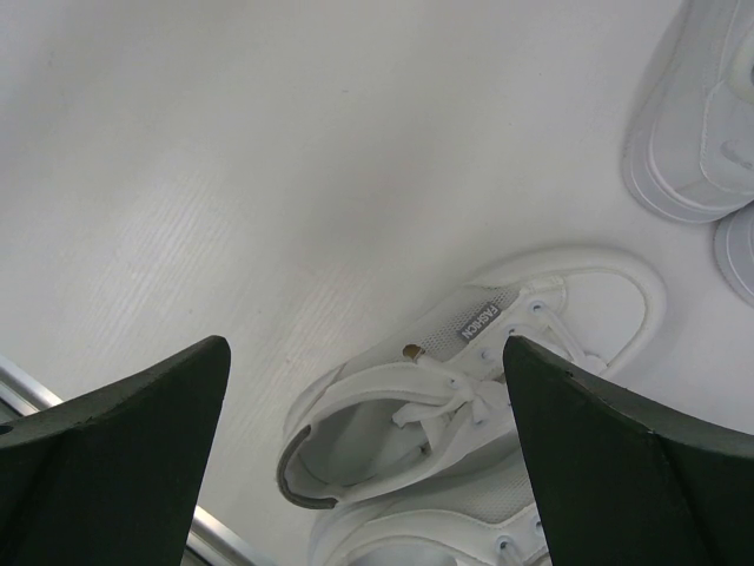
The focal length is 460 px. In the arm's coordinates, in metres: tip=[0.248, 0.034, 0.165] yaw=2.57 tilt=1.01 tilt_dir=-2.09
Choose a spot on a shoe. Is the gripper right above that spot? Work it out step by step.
Shoe: pixel (398, 413)
Going straight down, the gripper lands at: (382, 349)
Offset right in the image: about 0.008 m
Offset up in the image: about -0.031 m
Image right, in the arm's axes = (cos(yaw), sin(yaw)) = (cos(2.57), sin(2.57)) = (-0.841, 0.541)
Image up, in the arm's axes = (-sin(yaw), cos(yaw)) = (-0.541, -0.841)
Move = offset right * image right + offset up * image up = 0.008 * (-0.841, 0.541) + (-0.031) * (-0.541, -0.841) = (0.010, 0.030) m
Goal = tip + move = (0.248, 0.034) + (0.010, 0.030) = (0.258, 0.064) m
Length of the move = sqrt(0.010^2 + 0.030^2) = 0.032 m
Lined up (within 0.02 m)? 0.032 >= 0.02, so no
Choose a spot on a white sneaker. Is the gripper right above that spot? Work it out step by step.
White sneaker: pixel (689, 152)
Going straight down, the gripper lands at: (382, 349)
Offset right in the image: about 0.158 m
Offset up in the image: about 0.102 m
Image right, in the arm's axes = (cos(yaw), sin(yaw)) = (cos(2.57), sin(2.57)) = (-0.841, 0.541)
Image up, in the arm's axes = (-sin(yaw), cos(yaw)) = (-0.541, -0.841)
Move = offset right * image right + offset up * image up = 0.158 * (-0.841, 0.541) + 0.102 * (-0.541, -0.841) = (-0.188, 0.000) m
Goal = tip + move = (0.248, 0.034) + (-0.188, 0.000) = (0.060, 0.034) m
Length of the move = sqrt((-0.188)^2 + 0.000^2) = 0.188 m
Lined up (within 0.02 m)? 0.188 >= 0.02, so no
